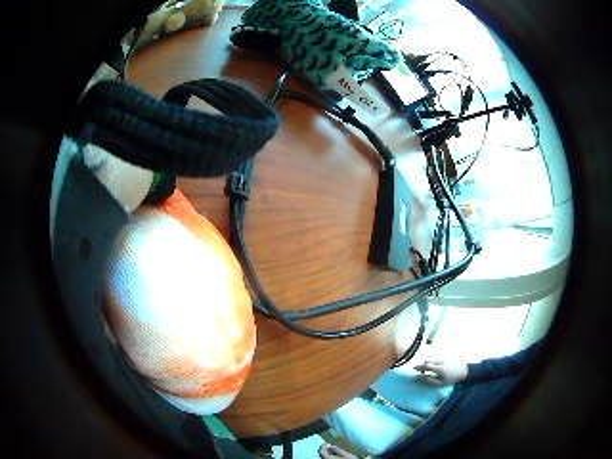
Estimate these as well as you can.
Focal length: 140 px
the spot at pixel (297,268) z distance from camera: 0.085 m
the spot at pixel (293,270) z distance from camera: 0.084 m
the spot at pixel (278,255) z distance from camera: 0.080 m
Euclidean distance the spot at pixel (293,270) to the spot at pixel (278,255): 0.014 m
